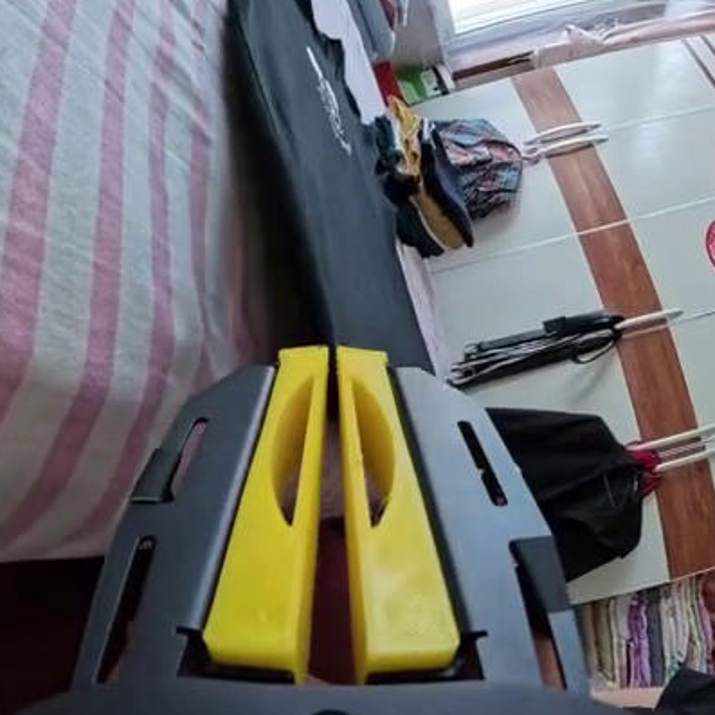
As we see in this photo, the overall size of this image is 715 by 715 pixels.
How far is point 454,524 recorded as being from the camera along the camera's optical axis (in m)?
0.079

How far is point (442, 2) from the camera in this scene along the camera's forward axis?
87.47 inches

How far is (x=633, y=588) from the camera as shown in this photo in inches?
65.49

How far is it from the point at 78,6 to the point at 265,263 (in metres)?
0.172

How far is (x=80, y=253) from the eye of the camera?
0.144 m

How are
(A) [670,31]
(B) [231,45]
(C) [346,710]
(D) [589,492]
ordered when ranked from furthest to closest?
(A) [670,31], (D) [589,492], (B) [231,45], (C) [346,710]

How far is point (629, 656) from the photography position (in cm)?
164.0

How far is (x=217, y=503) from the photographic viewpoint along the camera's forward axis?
0.262ft

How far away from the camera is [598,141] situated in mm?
2107

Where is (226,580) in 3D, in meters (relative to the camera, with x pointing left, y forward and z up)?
(0.019, 0.069, -0.033)

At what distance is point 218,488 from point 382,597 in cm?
3.3

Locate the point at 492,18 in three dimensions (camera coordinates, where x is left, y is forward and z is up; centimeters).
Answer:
(-79.1, 243.1, 188.7)

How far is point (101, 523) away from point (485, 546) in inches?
6.65

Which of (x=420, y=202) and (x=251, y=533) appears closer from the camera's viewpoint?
(x=251, y=533)

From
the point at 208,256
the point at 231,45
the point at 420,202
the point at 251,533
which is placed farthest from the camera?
the point at 420,202

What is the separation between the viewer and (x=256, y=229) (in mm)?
289

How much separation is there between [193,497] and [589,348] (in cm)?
202.2

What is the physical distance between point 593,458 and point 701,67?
2114 millimetres

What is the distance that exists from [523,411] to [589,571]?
645 mm

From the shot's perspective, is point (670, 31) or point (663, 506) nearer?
point (663, 506)

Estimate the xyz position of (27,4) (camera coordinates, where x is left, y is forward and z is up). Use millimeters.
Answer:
(110, 124, 120)

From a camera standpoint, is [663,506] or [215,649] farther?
[663,506]

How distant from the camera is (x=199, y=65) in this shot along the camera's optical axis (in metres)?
0.264
